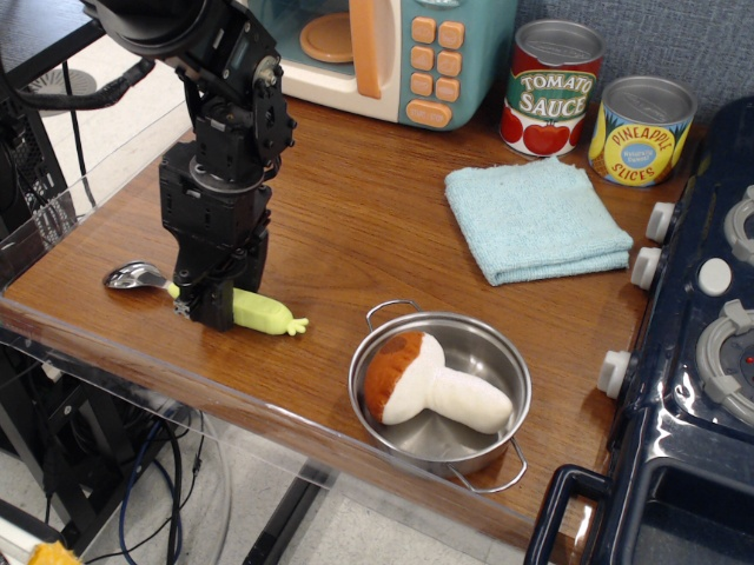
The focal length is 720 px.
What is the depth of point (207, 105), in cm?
37.1
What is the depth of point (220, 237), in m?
0.409
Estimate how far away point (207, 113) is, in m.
0.366
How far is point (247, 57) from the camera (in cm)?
32.4
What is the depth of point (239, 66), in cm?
32.2
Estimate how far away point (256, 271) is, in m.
0.468
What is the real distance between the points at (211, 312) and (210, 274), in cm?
3.7
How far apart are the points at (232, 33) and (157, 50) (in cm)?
5.1
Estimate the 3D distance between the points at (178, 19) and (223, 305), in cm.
19.7
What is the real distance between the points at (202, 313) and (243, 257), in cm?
4.7
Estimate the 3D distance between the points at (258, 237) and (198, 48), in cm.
16.7
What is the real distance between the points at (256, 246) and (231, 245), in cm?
4.2
